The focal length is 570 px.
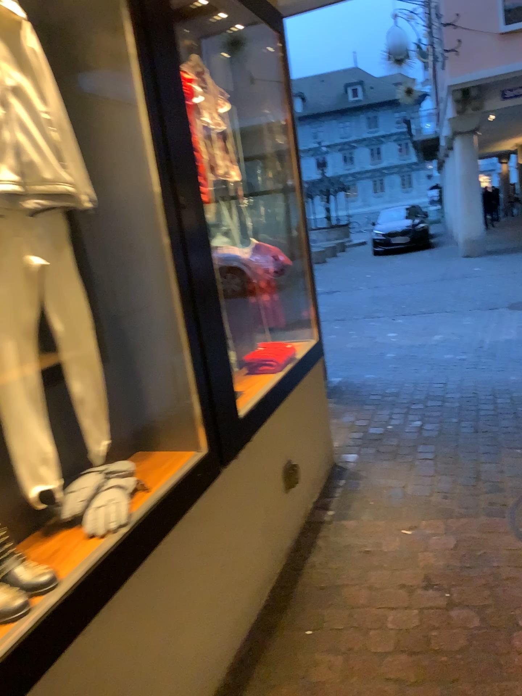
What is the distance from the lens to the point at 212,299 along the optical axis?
177cm

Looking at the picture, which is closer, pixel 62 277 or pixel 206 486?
pixel 62 277

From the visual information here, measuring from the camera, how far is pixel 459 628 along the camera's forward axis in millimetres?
1769

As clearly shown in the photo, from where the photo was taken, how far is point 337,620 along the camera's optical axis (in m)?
1.88

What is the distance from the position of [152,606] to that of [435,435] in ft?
7.47

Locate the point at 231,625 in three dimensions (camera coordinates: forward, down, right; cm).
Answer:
(177, 88, -9)

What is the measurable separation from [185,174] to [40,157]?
45 cm

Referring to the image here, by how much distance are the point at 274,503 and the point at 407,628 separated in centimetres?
63

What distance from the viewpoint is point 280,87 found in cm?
411

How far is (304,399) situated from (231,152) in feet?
3.71

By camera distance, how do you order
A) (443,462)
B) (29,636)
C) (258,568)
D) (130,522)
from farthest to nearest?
(443,462)
(258,568)
(130,522)
(29,636)

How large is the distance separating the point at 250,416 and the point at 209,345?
0.36 meters

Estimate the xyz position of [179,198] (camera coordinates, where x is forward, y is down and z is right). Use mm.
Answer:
(1685, -416, -236)

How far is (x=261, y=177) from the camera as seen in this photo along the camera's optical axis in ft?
13.1

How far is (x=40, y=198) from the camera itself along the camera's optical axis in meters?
1.37

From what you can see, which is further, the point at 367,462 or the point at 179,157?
the point at 367,462

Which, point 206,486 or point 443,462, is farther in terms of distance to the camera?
point 443,462

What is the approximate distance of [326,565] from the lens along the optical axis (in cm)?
219

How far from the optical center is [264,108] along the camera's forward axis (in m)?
3.88

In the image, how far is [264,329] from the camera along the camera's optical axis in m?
2.92

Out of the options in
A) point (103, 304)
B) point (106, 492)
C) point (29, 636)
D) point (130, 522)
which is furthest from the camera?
point (103, 304)

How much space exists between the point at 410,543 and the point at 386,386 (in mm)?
2115

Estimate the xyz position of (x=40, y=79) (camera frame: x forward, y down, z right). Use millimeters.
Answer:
(1388, -632, -529)
